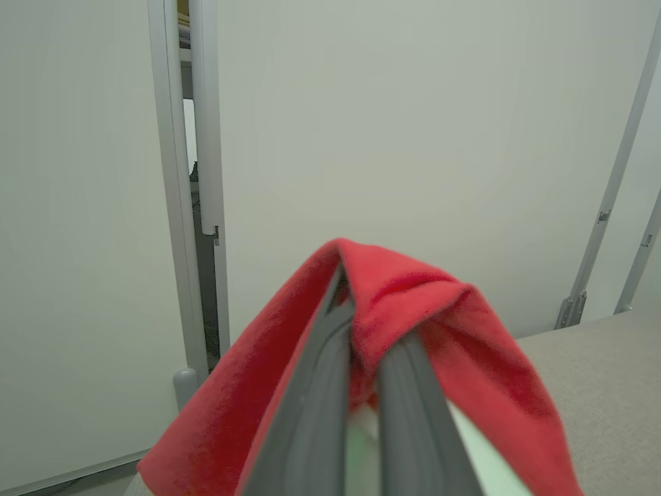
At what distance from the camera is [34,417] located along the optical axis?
1.785 feet

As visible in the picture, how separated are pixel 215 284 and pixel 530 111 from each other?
71.4 centimetres

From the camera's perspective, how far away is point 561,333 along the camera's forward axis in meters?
0.57

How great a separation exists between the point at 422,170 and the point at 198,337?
508mm

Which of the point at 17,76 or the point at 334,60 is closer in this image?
the point at 17,76

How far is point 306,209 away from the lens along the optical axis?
0.59m

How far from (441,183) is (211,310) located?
0.49m

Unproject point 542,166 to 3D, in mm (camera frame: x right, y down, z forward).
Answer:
(496, -193, 737)

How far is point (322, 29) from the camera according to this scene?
49.0 cm

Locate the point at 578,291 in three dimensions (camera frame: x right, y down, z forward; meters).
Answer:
(0.789, 0.138, 0.985)

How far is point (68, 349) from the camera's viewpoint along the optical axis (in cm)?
53.0

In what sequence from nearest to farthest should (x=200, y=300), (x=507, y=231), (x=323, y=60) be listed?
(x=323, y=60) < (x=200, y=300) < (x=507, y=231)

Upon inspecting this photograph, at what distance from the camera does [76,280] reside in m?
0.50

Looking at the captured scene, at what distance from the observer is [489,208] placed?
2.399 feet

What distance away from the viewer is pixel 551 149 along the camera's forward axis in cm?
72.7

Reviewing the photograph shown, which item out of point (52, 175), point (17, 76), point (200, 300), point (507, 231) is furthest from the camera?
point (507, 231)

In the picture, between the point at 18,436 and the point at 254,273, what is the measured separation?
0.44 meters

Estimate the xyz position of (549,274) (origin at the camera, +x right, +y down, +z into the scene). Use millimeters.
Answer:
(628, 77, 904)

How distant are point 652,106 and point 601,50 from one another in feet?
0.84

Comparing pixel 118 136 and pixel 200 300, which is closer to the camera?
pixel 118 136

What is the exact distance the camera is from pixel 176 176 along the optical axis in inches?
19.93

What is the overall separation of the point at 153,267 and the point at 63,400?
0.26 m

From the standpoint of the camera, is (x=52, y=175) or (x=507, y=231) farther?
(x=507, y=231)
